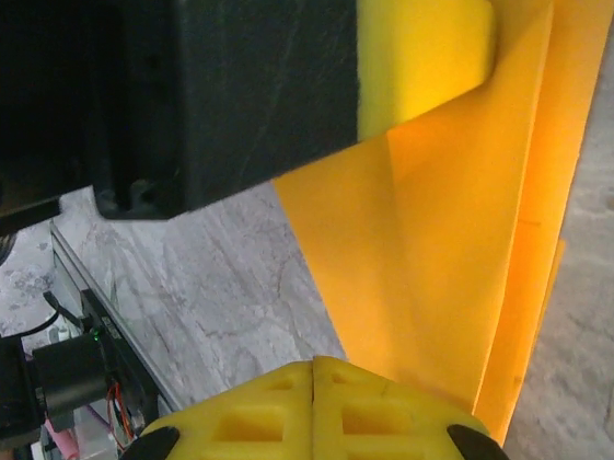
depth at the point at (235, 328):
210 mm
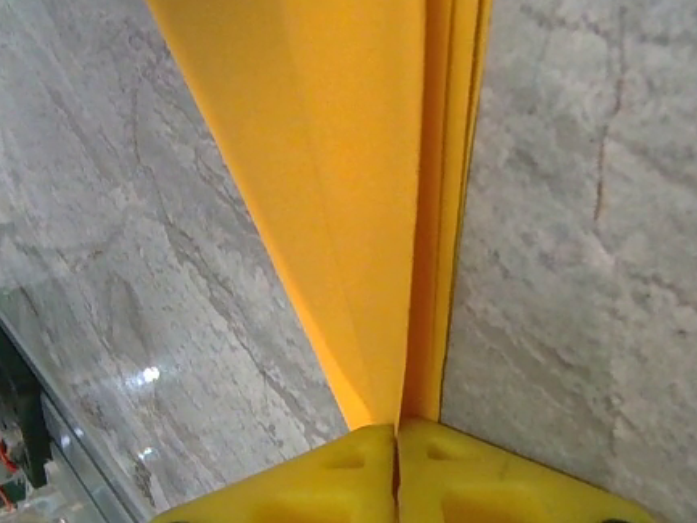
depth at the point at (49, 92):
185 mm
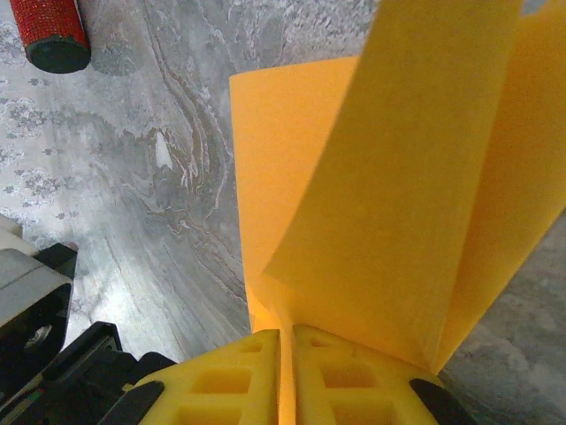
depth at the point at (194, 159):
138 mm
